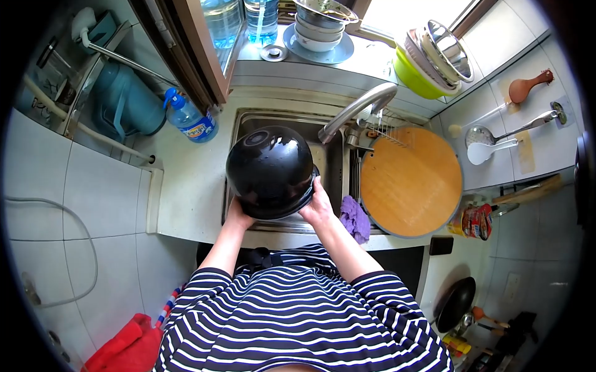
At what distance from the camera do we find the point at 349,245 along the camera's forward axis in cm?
36.6

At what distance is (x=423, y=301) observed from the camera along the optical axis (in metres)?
0.602

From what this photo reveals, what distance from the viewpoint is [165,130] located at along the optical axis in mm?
592

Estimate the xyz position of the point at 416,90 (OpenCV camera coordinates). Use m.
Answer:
(0.384, -0.305, 0.476)

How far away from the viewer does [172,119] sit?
1.514 feet

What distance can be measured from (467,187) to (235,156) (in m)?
0.743

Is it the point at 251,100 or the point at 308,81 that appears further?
the point at 251,100

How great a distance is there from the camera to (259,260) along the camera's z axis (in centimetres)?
44.0

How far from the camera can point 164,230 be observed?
530mm

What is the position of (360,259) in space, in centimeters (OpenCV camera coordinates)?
(12.4, 14.5, 34.6)

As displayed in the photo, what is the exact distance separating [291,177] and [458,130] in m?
0.638

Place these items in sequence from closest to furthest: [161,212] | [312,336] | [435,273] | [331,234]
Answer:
[312,336]
[331,234]
[161,212]
[435,273]

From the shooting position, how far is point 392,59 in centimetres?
44.4

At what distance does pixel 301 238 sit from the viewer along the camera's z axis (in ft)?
1.886

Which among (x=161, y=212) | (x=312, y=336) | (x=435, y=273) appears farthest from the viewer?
(x=435, y=273)

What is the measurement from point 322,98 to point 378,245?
0.551 meters

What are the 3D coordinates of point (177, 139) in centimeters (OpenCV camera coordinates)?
(-45.2, -17.1, 60.4)

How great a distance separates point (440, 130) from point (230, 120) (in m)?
0.827

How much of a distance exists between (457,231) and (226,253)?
0.851m

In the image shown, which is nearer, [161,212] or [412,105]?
[161,212]

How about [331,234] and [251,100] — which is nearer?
[331,234]

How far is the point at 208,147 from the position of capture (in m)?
0.611

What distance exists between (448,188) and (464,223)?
18.6cm
